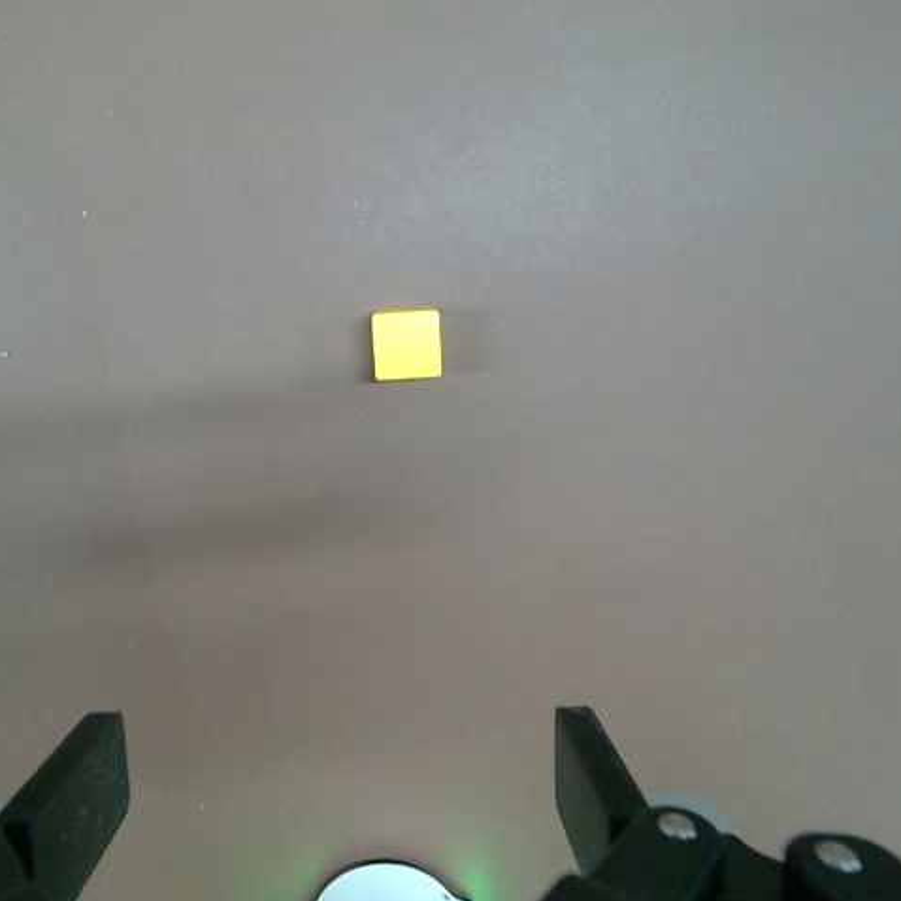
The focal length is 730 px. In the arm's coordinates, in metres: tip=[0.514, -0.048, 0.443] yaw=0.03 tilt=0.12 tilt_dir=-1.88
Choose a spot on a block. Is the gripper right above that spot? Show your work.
Block: pixel (408, 340)
Spot straight below the gripper: (392, 403)
Gap right in the picture ~ 0.014 m
Gap up in the picture ~ 0.054 m
Picture right, in the arm's axes = (cos(yaw), sin(yaw)) = (cos(0.03), sin(0.03)) = (1.000, 0.030)
Picture up, in the arm's axes = (-sin(yaw), cos(yaw)) = (-0.030, 1.000)
Move = gap right * picture right + gap up * picture up = 0.014 * (1.000, 0.030) + 0.054 * (-0.030, 1.000) = (0.012, 0.054) m
Goal = tip + move = (0.514, -0.048) + (0.012, 0.054) = (0.526, 0.006) m
Distance to move = sqrt(0.012**2 + 0.054**2) = 0.055 m
Lined up (within 0.02 m)? 0.055 >= 0.02, so no
